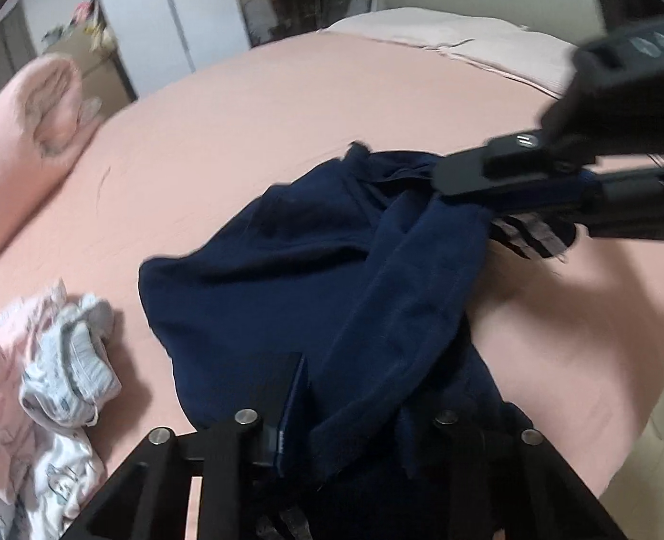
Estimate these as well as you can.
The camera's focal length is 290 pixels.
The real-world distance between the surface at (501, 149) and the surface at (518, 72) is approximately 0.563 meters.
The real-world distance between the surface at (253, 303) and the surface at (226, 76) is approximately 0.764 meters.
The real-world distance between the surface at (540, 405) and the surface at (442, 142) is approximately 0.268 meters.
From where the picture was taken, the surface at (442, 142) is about 0.283 meters away.
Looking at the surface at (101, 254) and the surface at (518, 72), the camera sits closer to the surface at (101, 254).
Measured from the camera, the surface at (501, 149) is 0.083 meters away.
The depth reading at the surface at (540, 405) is 0.118 meters.
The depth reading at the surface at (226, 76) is 0.648 meters.
